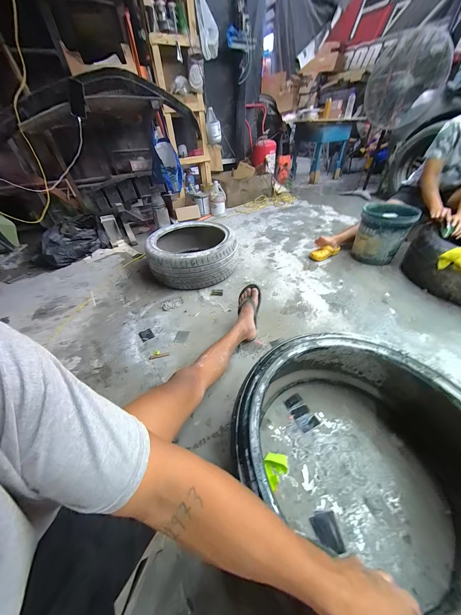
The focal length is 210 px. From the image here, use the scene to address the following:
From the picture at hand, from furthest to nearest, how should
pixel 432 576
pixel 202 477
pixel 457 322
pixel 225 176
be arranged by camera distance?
pixel 225 176 → pixel 457 322 → pixel 432 576 → pixel 202 477

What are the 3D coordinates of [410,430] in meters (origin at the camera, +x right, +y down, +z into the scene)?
(0.585, 0.398, 0.675)

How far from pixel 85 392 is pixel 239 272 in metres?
1.260

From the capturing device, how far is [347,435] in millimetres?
662

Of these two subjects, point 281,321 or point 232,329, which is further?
point 281,321

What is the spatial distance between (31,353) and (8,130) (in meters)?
1.969

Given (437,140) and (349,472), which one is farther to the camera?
(437,140)

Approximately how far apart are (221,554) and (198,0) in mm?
2946

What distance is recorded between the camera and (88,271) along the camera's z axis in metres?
1.497

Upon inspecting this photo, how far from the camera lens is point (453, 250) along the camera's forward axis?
0.993 metres

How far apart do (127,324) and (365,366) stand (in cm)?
108.5

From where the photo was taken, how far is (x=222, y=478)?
10.02 inches

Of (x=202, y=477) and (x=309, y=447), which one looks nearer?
(x=202, y=477)

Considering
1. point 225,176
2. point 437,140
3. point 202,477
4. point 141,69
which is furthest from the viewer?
point 225,176

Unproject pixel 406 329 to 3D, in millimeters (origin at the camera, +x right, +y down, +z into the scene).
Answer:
(817, 100, 962)

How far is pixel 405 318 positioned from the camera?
1013 millimetres

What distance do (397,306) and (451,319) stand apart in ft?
0.723

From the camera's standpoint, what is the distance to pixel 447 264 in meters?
1.015

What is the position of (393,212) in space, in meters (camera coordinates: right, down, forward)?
(1.050, -0.610, 1.338)

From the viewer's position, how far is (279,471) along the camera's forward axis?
23.58 inches

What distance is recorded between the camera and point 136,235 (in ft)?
6.565

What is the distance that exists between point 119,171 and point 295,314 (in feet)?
7.516

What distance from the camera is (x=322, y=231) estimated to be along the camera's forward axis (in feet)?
5.975
